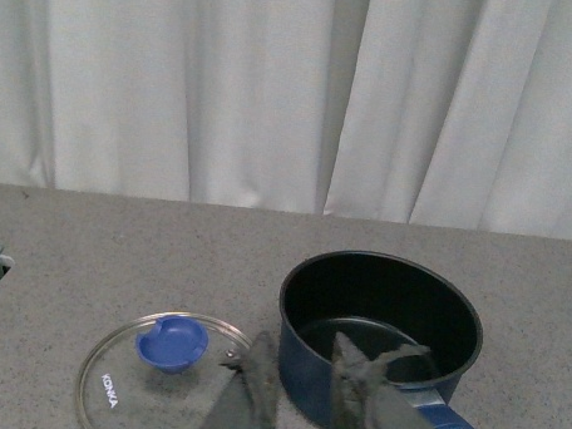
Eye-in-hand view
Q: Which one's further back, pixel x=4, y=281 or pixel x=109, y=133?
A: pixel x=109, y=133
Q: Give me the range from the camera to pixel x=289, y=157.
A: 69.2 cm
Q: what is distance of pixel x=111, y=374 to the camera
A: 43.4 cm
